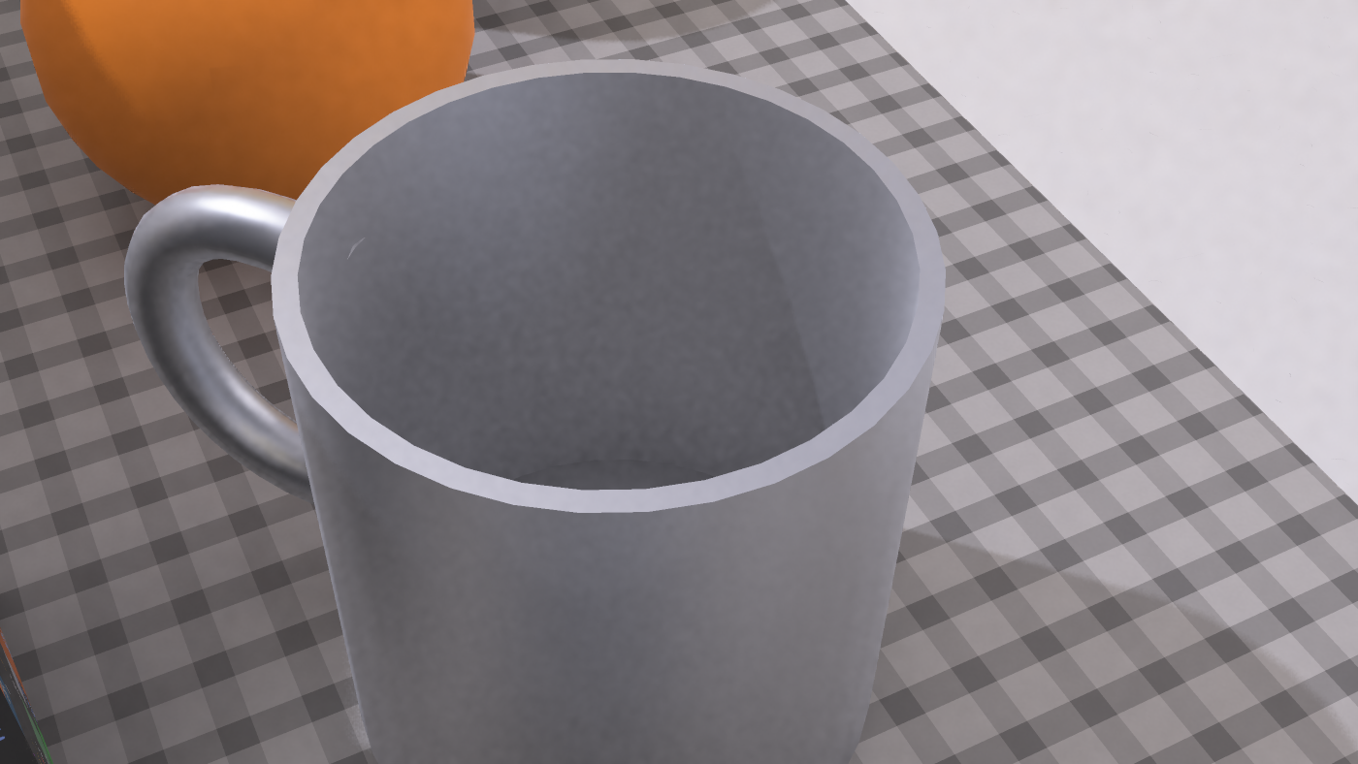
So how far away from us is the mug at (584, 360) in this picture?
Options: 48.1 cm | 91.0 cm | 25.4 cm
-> 25.4 cm
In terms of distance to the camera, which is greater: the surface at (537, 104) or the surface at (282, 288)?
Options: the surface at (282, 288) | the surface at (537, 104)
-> the surface at (537, 104)
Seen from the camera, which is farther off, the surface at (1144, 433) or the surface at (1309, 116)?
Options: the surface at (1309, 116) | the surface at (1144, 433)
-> the surface at (1309, 116)
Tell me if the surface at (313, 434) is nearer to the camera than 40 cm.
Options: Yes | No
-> Yes
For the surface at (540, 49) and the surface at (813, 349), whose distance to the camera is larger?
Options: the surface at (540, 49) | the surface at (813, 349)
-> the surface at (540, 49)
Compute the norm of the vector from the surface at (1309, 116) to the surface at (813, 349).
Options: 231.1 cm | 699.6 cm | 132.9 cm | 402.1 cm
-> 132.9 cm
